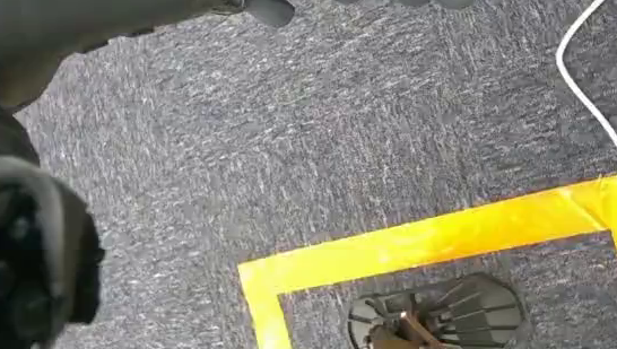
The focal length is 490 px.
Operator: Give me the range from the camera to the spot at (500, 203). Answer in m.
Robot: 0.565 m from the camera.
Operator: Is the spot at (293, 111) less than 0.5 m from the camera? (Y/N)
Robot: N
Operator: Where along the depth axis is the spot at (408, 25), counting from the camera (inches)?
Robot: Its depth is about 23.8 in.
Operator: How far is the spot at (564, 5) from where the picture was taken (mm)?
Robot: About 514 mm.
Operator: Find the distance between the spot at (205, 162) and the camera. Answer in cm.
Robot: Depth: 76.9 cm.
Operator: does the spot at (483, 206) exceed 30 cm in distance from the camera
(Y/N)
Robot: Y
